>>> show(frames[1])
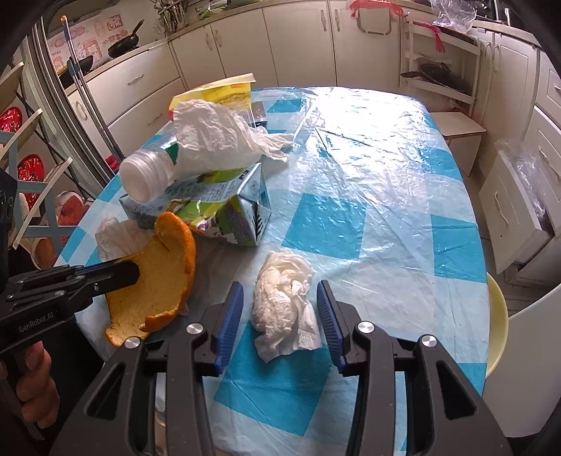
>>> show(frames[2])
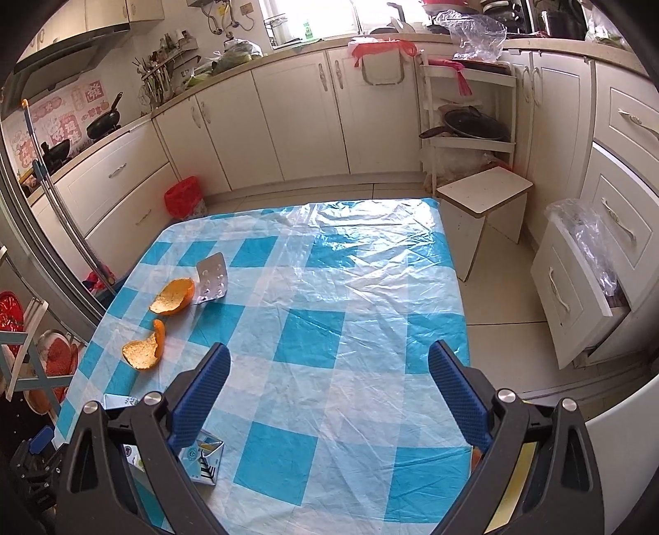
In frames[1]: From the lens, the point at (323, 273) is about 13.6 cm away.
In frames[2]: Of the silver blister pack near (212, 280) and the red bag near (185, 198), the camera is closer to the silver blister pack.
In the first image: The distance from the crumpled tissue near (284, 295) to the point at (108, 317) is 16.2 cm.
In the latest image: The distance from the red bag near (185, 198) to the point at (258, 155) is 49.0 cm.
